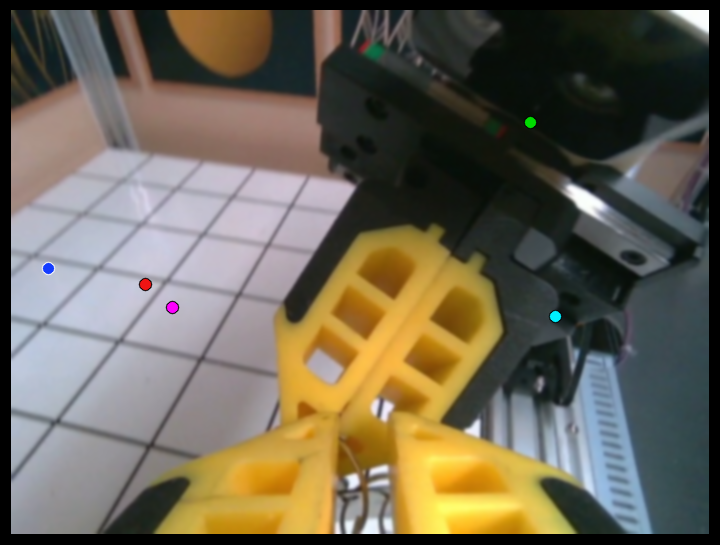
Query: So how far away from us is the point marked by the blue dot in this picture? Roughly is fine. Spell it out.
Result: fifty-six centimetres
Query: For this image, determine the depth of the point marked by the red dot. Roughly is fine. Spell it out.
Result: fifty-five centimetres
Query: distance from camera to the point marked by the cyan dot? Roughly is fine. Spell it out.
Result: fourteen centimetres
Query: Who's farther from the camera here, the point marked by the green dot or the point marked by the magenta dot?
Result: the point marked by the magenta dot
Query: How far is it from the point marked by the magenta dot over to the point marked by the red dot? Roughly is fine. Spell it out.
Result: six centimetres
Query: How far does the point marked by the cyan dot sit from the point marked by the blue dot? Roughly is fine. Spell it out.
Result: sixty-four centimetres
